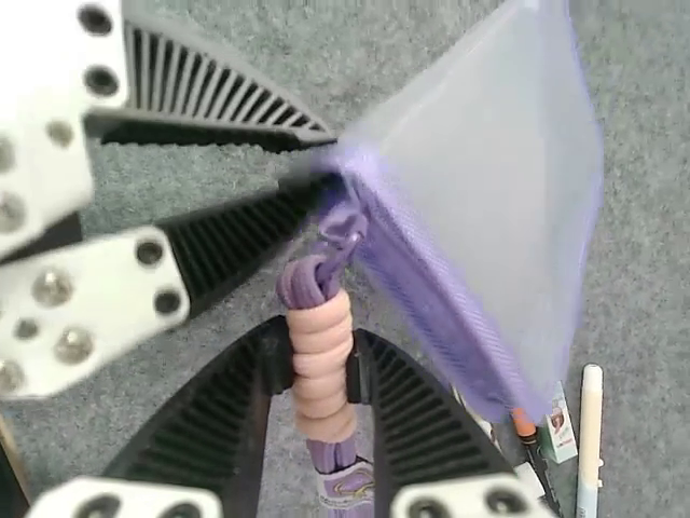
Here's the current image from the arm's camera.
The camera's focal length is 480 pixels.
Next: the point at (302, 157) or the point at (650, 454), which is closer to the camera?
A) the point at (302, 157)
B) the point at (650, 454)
A) the point at (302, 157)
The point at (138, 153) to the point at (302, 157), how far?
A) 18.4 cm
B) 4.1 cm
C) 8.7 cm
C) 8.7 cm
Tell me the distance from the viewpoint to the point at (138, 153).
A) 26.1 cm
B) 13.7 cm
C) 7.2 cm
A) 26.1 cm
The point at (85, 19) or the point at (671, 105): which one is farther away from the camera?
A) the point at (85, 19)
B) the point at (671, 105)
B) the point at (671, 105)
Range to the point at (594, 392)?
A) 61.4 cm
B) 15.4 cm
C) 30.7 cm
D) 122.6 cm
C) 30.7 cm
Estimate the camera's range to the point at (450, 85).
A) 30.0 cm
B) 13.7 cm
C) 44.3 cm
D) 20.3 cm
D) 20.3 cm
